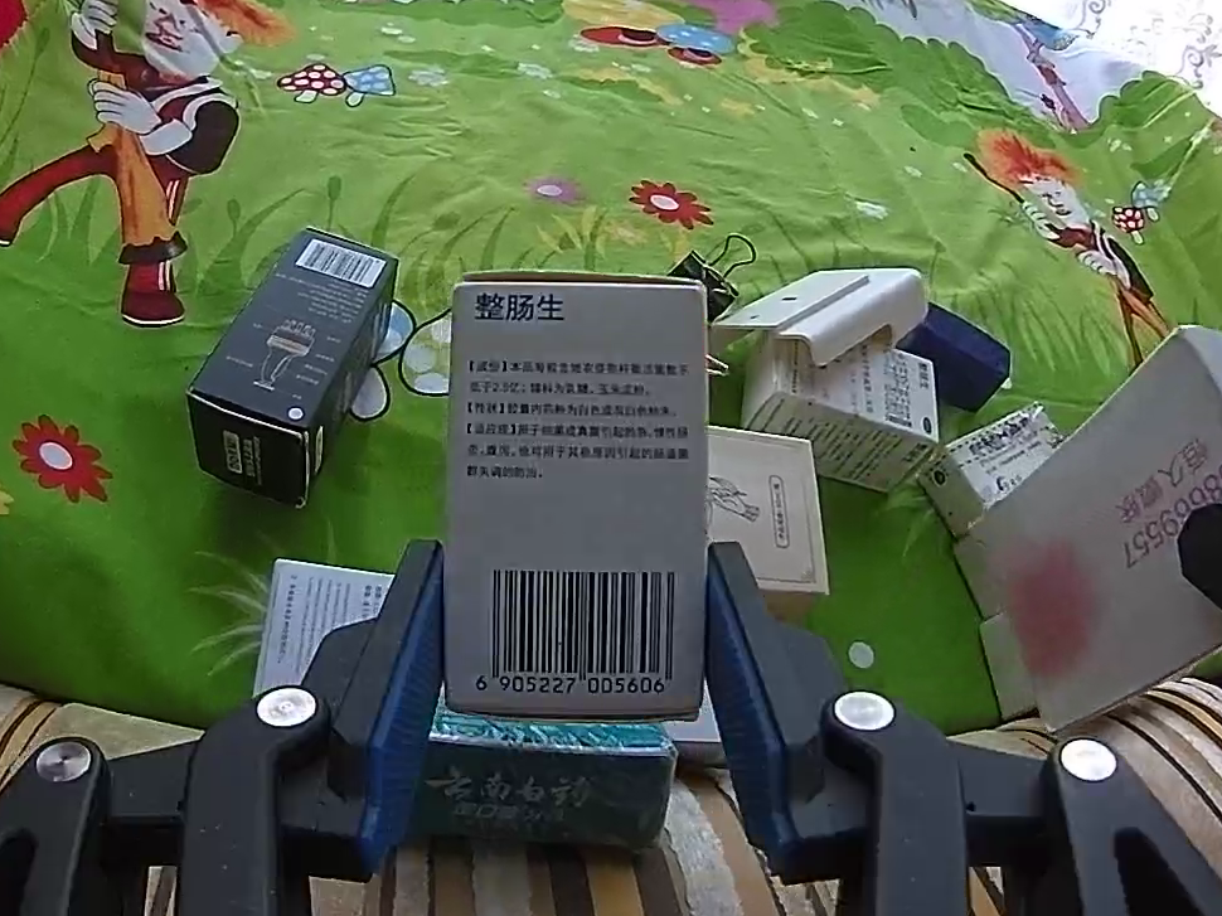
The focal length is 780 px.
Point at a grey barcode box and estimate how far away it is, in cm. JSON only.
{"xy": [580, 381], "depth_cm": 11.7}
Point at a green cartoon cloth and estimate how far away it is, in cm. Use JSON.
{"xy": [460, 57], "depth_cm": 43.2}
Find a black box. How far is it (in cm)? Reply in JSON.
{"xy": [271, 392], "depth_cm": 21.0}
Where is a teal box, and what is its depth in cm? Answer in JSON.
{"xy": [495, 779], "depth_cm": 13.9}
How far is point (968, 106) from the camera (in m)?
0.550
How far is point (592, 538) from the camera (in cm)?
11.2
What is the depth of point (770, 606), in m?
0.204
